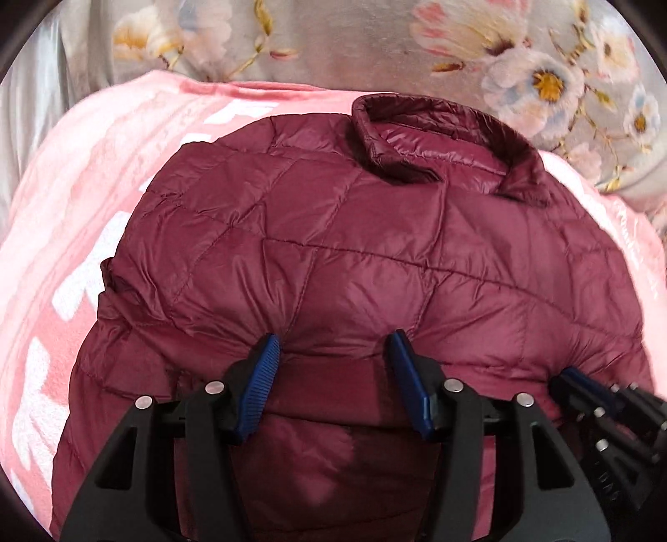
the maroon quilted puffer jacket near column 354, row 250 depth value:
13.8 cm.
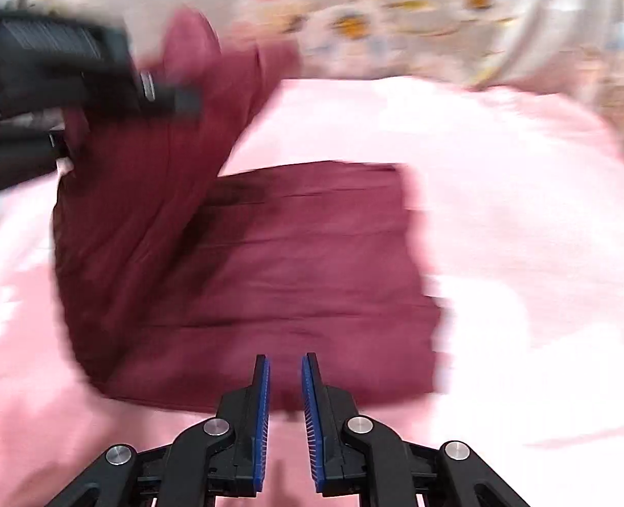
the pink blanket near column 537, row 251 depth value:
26.1 cm.
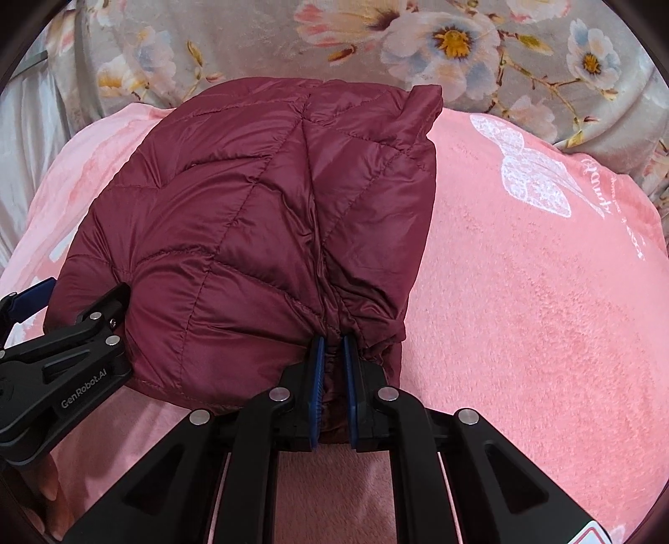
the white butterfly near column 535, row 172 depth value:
26.0 cm.
